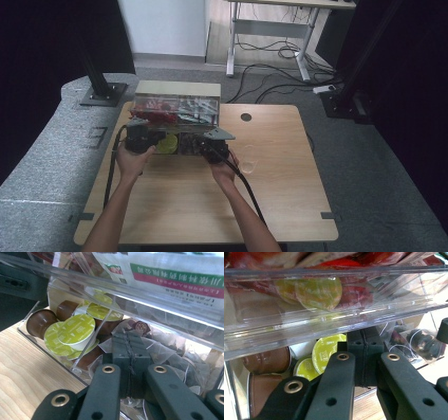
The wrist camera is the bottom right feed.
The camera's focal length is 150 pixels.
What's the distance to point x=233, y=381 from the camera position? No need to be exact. Roughly 13 centimeters from the viewpoint.
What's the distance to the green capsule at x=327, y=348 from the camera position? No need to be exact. Roughly 16 centimeters from the viewpoint.
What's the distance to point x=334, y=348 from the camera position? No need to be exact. Roughly 17 centimeters from the viewpoint.
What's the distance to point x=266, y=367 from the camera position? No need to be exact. Roughly 16 centimeters from the viewpoint.
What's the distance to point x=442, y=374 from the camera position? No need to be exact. Roughly 29 centimeters from the viewpoint.
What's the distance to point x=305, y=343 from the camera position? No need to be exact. Roughly 17 centimeters from the viewpoint.
